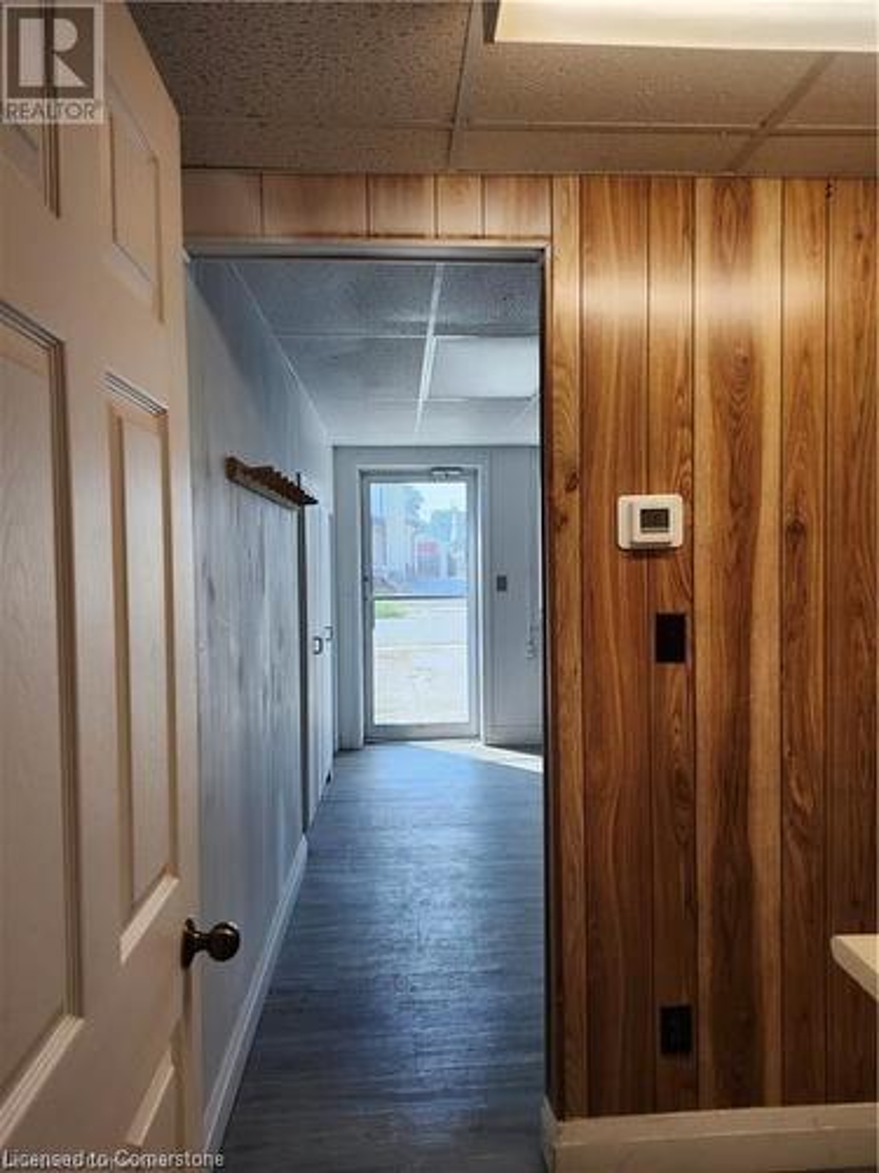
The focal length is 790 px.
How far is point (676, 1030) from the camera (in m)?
1.861
